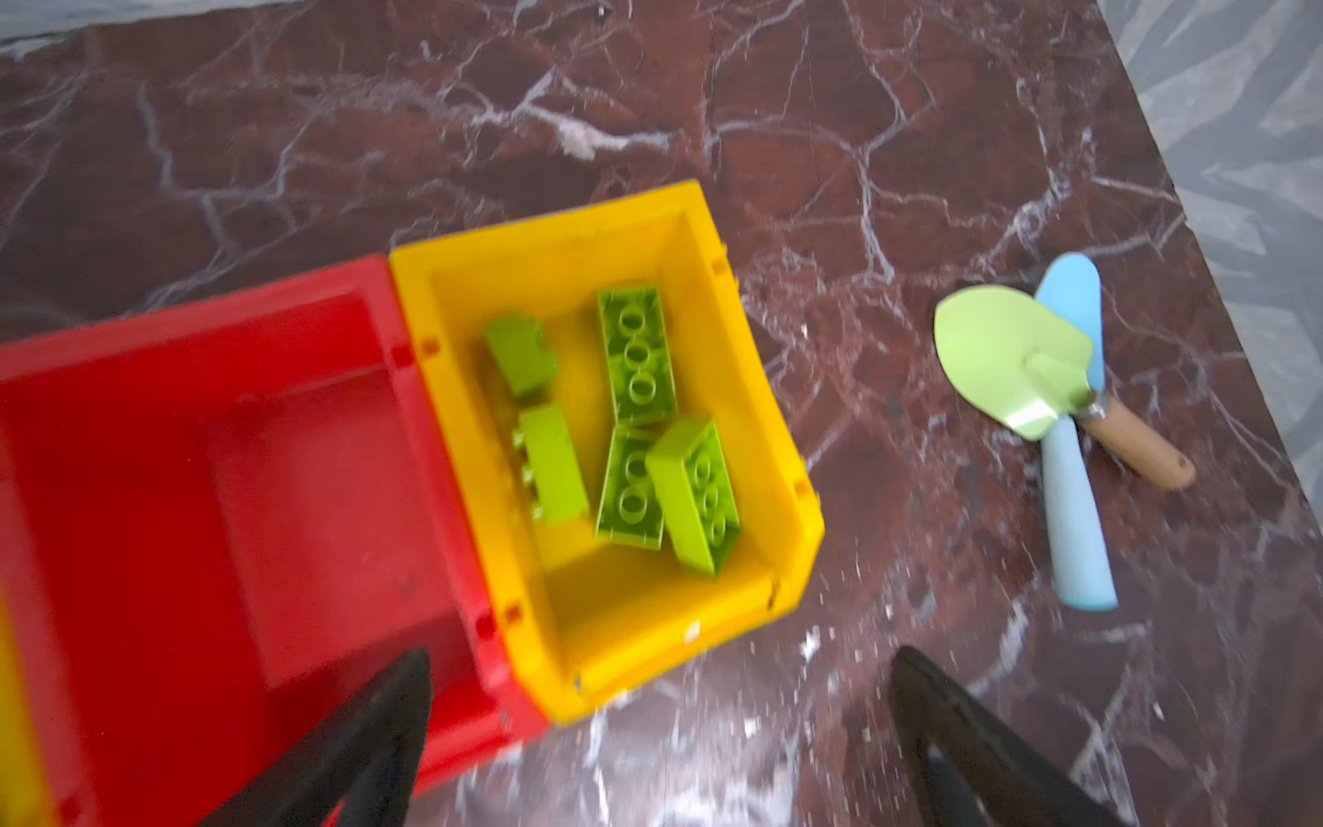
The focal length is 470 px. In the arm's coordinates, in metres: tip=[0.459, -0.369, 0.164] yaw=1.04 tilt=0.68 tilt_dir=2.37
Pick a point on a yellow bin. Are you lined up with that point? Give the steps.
Yellow bin: pixel (603, 613)
Where the gripper would land, going straight down: (599, 577)
Error right in the picture ≈ 0.002 m
Error up in the picture ≈ -0.015 m
Picture right, in the arm's axes = (cos(yaw), sin(yaw)) = (cos(1.04), sin(1.04)) = (0.506, 0.862)
Picture up, in the arm's axes = (-sin(yaw), cos(yaw)) = (-0.862, 0.506)
Move = error right * picture right + error up * picture up = 0.002 * (0.506, 0.862) + (-0.015) * (-0.862, 0.506) = (0.014, -0.006) m
New position = tip + move = (0.459, -0.369) + (0.014, -0.006) = (0.473, -0.375) m
Distance to move = sqrt(0.014^2 + (-0.006)^2) = 0.015 m
Lined up (within 0.02 m)? 0.015 < 0.02, so yes
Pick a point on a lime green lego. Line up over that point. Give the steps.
Lime green lego: pixel (686, 460)
Where the gripper would land, going straight down: (599, 577)
Error right in the picture ≈ 0.034 m
Error up in the picture ≈ 0.051 m
Picture right, in the arm's axes = (cos(yaw), sin(yaw)) = (cos(1.04), sin(1.04)) = (0.506, 0.862)
Picture up, in the arm's axes = (-sin(yaw), cos(yaw)) = (-0.862, 0.506)
Move = error right * picture right + error up * picture up = 0.034 * (0.506, 0.862) + 0.051 * (-0.862, 0.506) = (-0.027, 0.055) m
New position = tip + move = (0.459, -0.369) + (-0.027, 0.055) = (0.432, -0.314) m
Distance to move = sqrt((-0.027)^2 + 0.055^2) = 0.061 m
Lined up before the move (within 0.02 m)? 0.061 >= 0.02, so no
